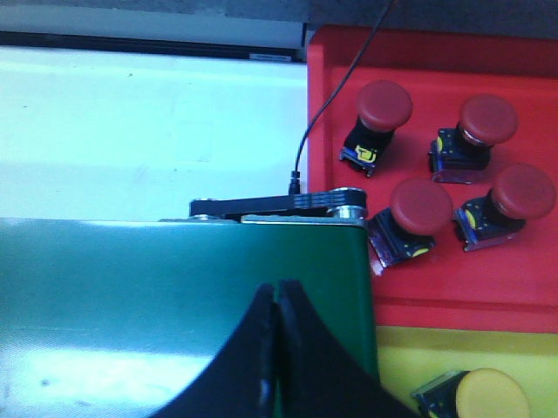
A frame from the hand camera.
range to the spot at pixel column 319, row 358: 7.8 centimeters.
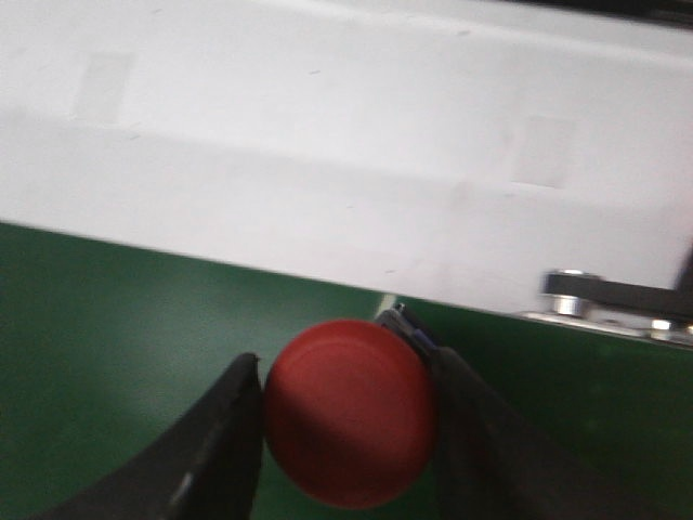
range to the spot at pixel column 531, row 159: 30.6 centimeters.
